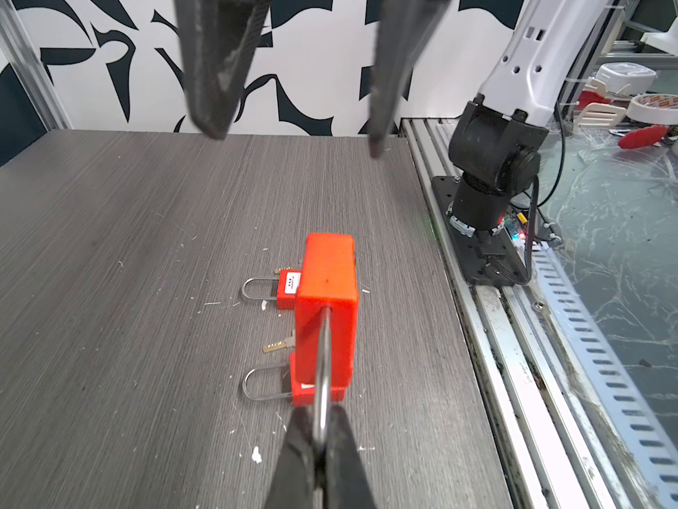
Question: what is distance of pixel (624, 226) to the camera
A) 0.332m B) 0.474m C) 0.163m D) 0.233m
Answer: B) 0.474m

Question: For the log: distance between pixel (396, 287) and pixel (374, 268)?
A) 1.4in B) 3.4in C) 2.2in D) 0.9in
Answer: A) 1.4in

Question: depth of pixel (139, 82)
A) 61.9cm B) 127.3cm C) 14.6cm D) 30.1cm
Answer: A) 61.9cm

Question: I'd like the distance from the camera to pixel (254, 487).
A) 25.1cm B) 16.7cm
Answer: A) 25.1cm

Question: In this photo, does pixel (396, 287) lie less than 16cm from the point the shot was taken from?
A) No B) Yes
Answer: A) No

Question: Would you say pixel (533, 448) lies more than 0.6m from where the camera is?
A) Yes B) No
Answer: B) No

